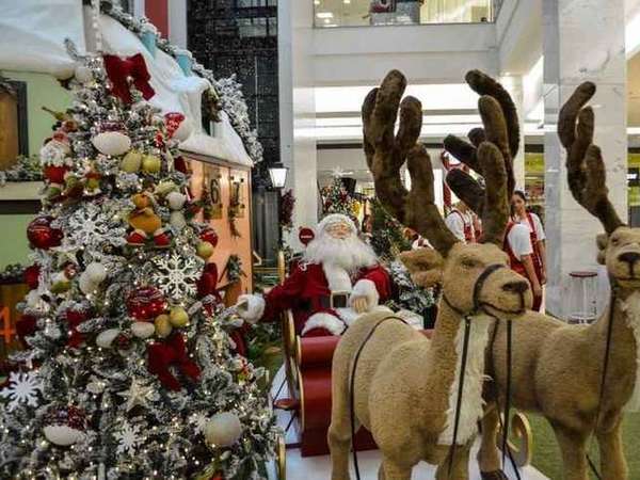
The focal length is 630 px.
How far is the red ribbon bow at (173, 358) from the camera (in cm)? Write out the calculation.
Endpoints: (155, 341), (180, 388)
Physical span ≈ 24.7 cm
Apparent span = sqrt((180 - 155)^2 + (388 - 341)^2) = 53 px
Distance from the camera = focal length * physical span / apparent span = 630 * 24.7 / 53 = 293.6 cm
